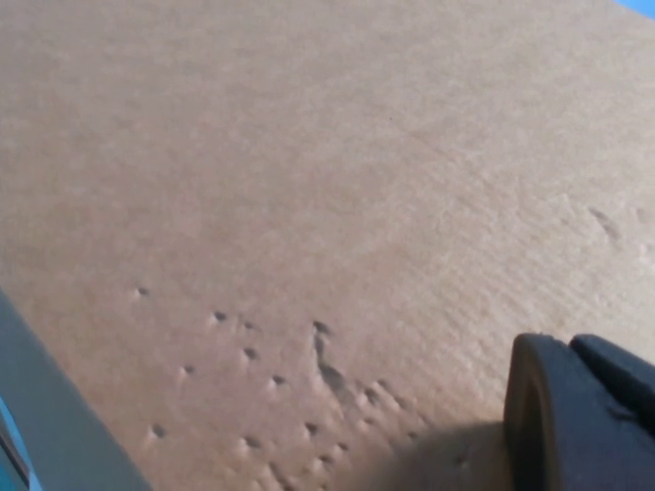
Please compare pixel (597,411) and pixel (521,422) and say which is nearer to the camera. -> Closer: pixel (597,411)
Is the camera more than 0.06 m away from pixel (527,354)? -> Yes
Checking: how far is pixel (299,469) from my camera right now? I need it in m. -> Depth: 0.12 m.
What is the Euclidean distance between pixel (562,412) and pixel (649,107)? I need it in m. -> Roughly 0.18 m.
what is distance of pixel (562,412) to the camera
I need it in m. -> 0.09 m or so.
